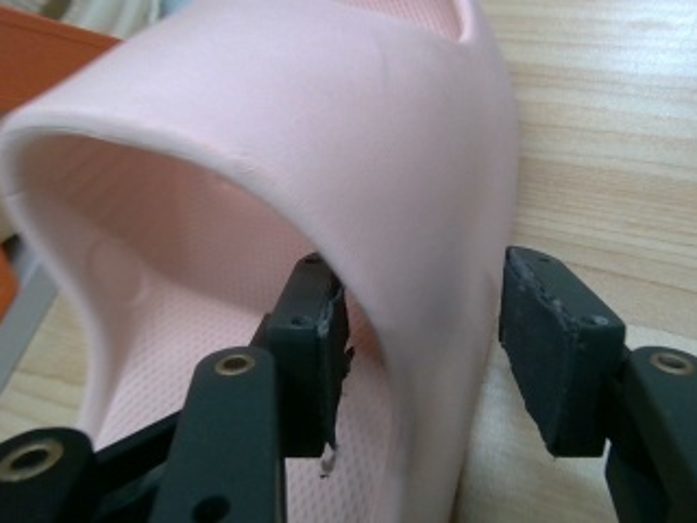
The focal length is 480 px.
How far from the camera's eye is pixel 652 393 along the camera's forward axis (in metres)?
0.058

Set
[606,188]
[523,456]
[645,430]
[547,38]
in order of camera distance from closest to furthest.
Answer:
[645,430] < [523,456] < [606,188] < [547,38]

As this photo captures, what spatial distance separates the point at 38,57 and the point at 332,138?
14.1 centimetres

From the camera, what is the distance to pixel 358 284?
2.89 inches

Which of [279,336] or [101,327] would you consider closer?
[279,336]

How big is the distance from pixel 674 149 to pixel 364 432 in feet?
0.396

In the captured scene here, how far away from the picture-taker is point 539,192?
14.1 cm

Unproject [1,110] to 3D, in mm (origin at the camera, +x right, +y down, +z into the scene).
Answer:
(-109, -48, 157)

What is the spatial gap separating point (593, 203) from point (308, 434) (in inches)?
4.22

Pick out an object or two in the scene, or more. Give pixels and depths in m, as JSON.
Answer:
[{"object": "footbed", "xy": [149, 369], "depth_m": 0.138}]

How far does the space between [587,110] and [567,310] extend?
0.105 metres

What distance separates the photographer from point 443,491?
9.3 cm

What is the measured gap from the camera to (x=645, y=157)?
0.134m

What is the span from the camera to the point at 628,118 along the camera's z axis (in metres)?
0.142

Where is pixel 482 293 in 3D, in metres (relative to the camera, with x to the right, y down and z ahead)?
(0.030, 0.007, 0.105)

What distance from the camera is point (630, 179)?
0.437 ft

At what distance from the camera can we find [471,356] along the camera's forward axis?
0.324 feet

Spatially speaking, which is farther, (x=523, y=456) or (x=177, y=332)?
(x=177, y=332)
